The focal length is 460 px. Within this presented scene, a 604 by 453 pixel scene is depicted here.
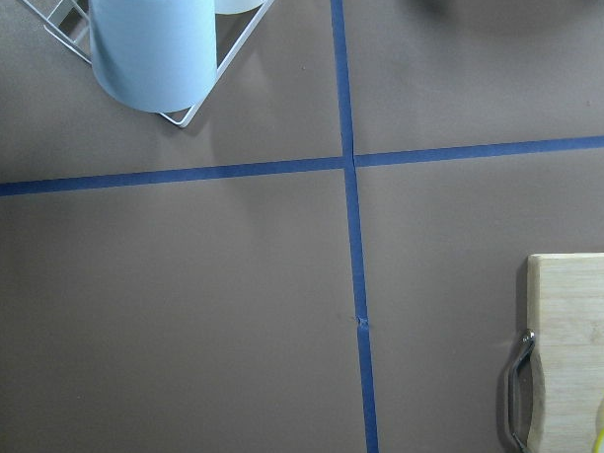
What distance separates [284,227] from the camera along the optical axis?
0.380 meters

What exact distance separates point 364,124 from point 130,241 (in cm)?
21.5

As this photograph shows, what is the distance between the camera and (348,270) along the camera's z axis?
0.382m

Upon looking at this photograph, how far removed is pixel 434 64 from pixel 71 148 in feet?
1.003

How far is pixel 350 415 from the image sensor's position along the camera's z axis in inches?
15.13

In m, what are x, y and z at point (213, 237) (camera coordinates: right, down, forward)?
(-0.073, 0.009, 0.377)

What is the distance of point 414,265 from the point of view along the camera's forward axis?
38.4cm

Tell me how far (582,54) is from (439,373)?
0.294 metres

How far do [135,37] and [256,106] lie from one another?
147 millimetres

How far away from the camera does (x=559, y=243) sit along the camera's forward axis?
0.389 m

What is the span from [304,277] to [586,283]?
9.13 inches

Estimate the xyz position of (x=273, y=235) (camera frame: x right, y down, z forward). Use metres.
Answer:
(-0.023, 0.007, 0.379)

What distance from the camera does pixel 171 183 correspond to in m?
0.375

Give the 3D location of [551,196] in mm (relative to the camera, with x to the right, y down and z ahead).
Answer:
(210, -25, 388)

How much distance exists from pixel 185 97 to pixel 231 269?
154 millimetres

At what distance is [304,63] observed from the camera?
378 mm

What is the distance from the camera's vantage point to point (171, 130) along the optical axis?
0.375 meters

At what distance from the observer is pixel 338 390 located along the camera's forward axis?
1.258ft
